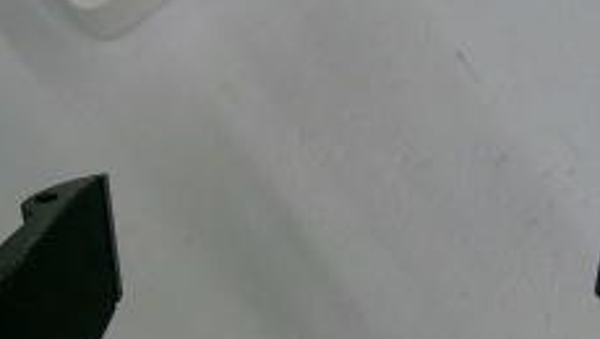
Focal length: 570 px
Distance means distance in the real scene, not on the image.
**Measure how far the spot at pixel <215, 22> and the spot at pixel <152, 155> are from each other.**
5.5 cm

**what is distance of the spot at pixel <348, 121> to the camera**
21.6 cm

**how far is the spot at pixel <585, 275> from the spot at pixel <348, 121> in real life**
11.3 cm

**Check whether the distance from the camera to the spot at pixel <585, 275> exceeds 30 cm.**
No

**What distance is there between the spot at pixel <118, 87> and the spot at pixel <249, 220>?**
6.8 cm

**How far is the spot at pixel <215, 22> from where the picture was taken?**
21.3 cm

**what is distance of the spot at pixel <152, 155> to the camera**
20.5 cm

